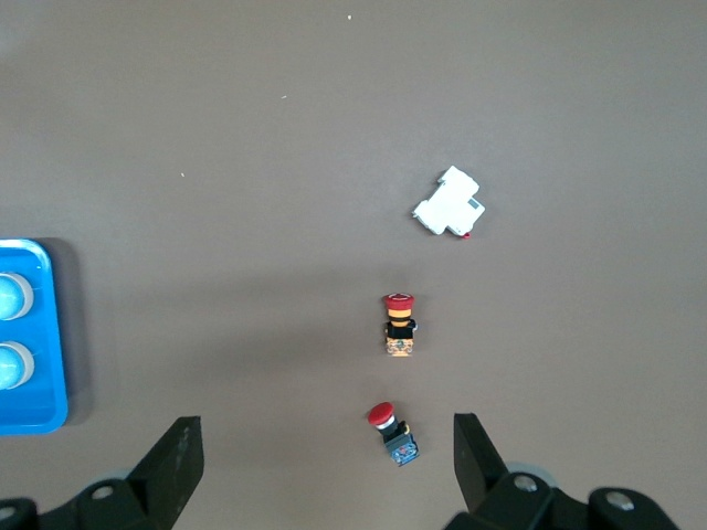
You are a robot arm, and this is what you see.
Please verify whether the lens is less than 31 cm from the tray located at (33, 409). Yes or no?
no
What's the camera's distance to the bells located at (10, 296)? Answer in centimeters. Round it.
55 cm
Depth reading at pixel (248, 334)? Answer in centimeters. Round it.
58 cm
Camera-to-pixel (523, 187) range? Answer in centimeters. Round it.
55 cm
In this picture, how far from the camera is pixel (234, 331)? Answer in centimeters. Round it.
58 cm
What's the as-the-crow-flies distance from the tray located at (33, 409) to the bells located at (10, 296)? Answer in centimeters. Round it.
17 cm
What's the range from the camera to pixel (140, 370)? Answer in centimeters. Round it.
59 cm
